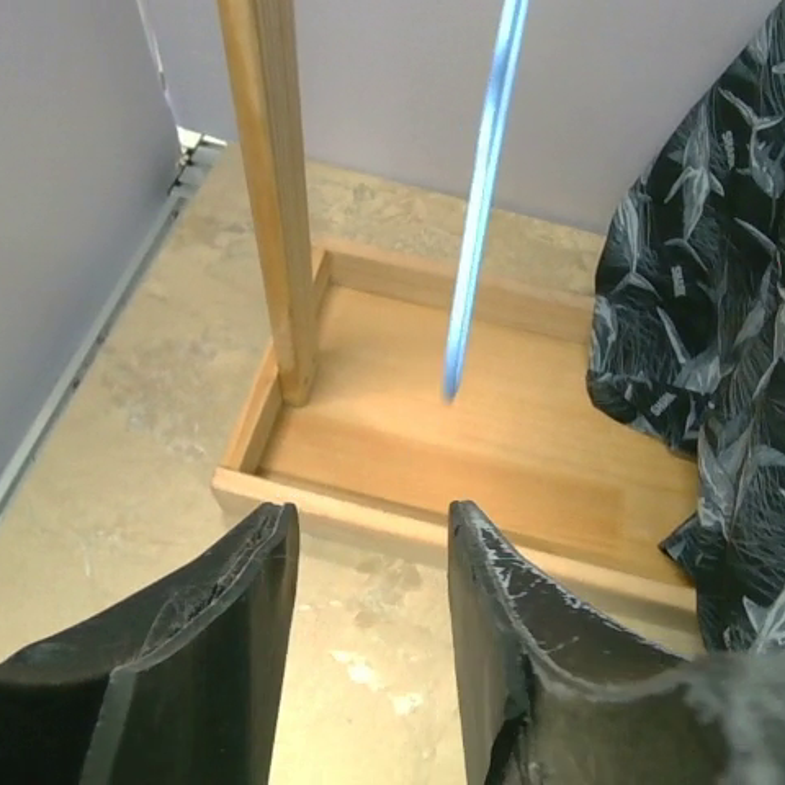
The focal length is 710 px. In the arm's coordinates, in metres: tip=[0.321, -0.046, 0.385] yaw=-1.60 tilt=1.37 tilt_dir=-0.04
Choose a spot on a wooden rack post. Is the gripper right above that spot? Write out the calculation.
Wooden rack post: pixel (267, 197)
Where the gripper would land: (359, 720)
Error right in the image ~ -0.060 m
Error up in the image ~ 0.225 m
Image right, in the arm's axes = (cos(yaw), sin(yaw)) = (cos(-1.60), sin(-1.60)) = (-0.029, -1.000)
Image up, in the arm's axes = (-sin(yaw), cos(yaw)) = (1.000, -0.029)
Move = error right * image right + error up * image up = -0.060 * (-0.029, -1.000) + 0.225 * (1.000, -0.029) = (0.227, 0.053) m
New position = tip + move = (0.321, -0.046) + (0.227, 0.053) = (0.548, 0.007) m
Length of the move = sqrt(0.227**2 + 0.053**2) = 0.233 m
Lined up (within 0.02 m)? 0.233 >= 0.02, so no
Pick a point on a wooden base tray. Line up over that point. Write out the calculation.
Wooden base tray: pixel (473, 442)
Where the gripper would land: (359, 720)
Error right in the image ~ 0.083 m
Error up in the image ~ 0.205 m
Image right, in the arm's axes = (cos(yaw), sin(yaw)) = (cos(-1.60), sin(-1.60)) = (-0.029, -1.000)
Image up, in the arm's axes = (-sin(yaw), cos(yaw)) = (1.000, -0.029)
Move = error right * image right + error up * image up = 0.083 * (-0.029, -1.000) + 0.205 * (1.000, -0.029) = (0.203, -0.089) m
New position = tip + move = (0.321, -0.046) + (0.203, -0.089) = (0.524, -0.135) m
Length of the move = sqrt(0.203**2 + (-0.089)**2) = 0.222 m
Lined up already (within 0.02 m)? 0.222 >= 0.02, so no
